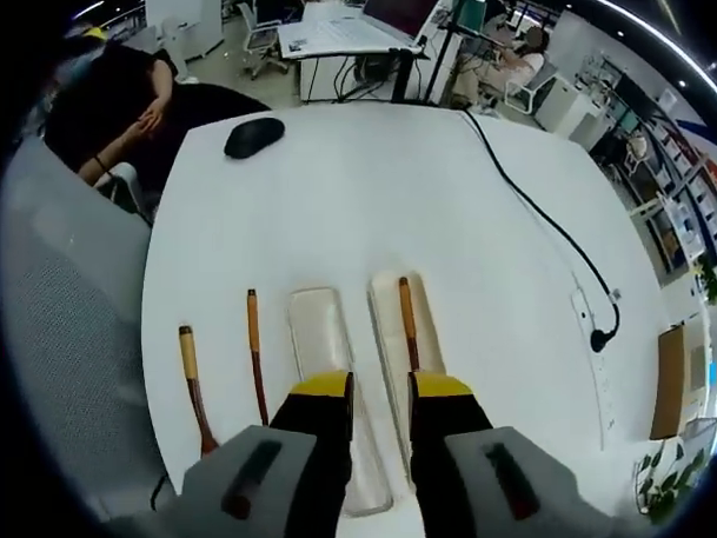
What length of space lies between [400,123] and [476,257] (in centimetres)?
27.6

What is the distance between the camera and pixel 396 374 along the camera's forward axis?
20.7cm

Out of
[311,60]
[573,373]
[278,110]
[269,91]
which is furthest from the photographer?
[269,91]

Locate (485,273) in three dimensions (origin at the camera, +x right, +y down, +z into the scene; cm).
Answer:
(15.2, 0.6, 27.1)

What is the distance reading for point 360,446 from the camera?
0.602 ft

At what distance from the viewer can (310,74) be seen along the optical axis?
1493mm

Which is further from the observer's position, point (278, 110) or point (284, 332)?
point (278, 110)

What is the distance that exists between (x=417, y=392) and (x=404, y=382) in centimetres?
13.1

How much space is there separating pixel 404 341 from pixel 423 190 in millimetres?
203

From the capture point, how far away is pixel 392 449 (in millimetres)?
184

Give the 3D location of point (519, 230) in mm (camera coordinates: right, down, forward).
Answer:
(237, -56, 309)

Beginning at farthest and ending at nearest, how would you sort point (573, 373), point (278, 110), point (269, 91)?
point (269, 91) → point (278, 110) → point (573, 373)

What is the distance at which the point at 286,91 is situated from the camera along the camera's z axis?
176.4 cm

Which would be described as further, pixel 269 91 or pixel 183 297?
pixel 269 91

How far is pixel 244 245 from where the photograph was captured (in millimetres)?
256

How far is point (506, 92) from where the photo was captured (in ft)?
4.412

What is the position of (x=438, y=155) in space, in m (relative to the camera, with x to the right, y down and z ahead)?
(0.126, -0.181, 0.354)

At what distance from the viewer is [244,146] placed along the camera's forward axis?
30.0cm

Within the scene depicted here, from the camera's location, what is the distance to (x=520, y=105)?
1448 mm

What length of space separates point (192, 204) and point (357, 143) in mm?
255

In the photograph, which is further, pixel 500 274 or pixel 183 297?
pixel 500 274

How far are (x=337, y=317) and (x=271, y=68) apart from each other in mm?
3037

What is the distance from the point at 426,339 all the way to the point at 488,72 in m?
2.073
